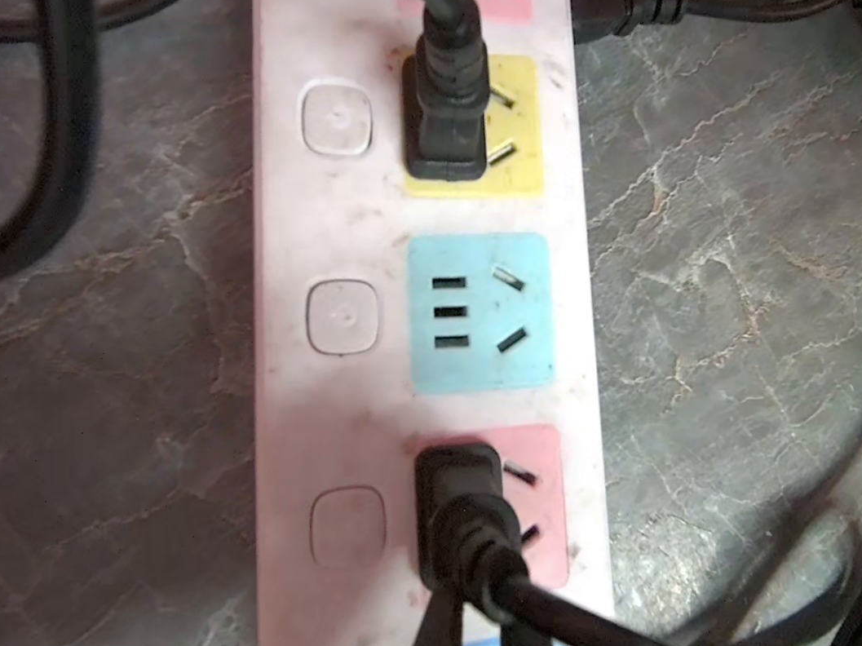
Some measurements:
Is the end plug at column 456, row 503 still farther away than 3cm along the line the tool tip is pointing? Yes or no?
No

